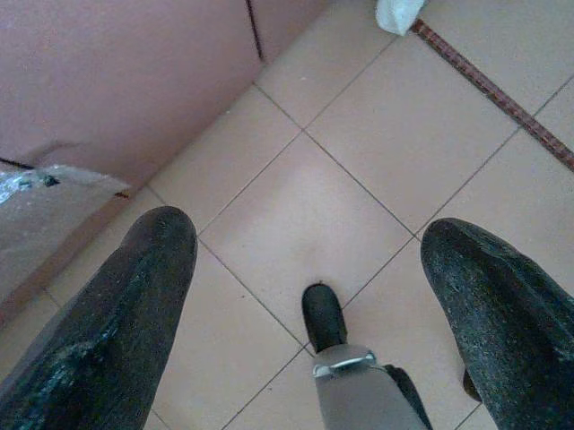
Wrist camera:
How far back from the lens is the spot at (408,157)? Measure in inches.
About 27.4 inches.

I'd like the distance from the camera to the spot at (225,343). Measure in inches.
About 27.5 inches.

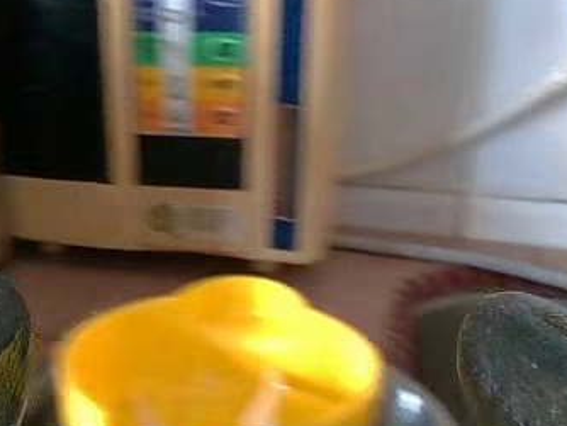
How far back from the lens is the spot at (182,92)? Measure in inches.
About 16.2 inches.

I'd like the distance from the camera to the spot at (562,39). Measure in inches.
About 20.9 inches.

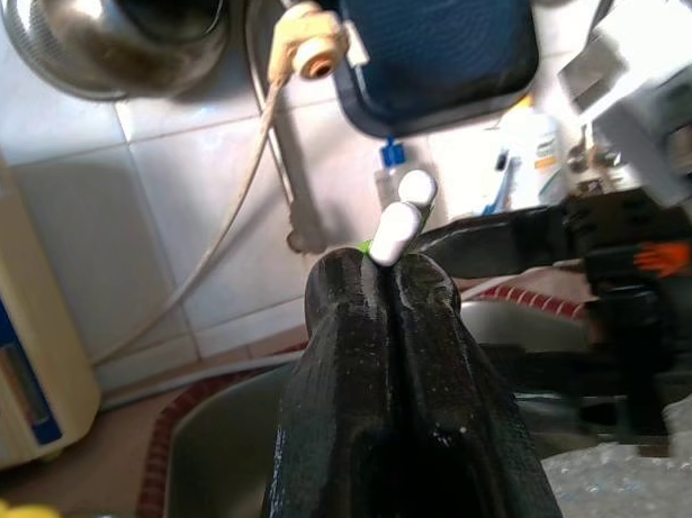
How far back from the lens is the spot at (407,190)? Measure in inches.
About 3.5 inches.

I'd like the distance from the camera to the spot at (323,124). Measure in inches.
About 23.4 inches.

